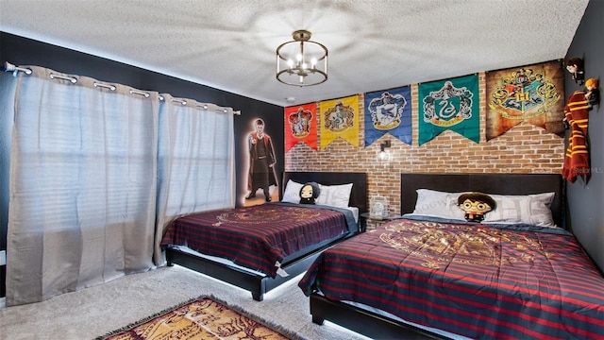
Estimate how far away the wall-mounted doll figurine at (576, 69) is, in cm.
216.4
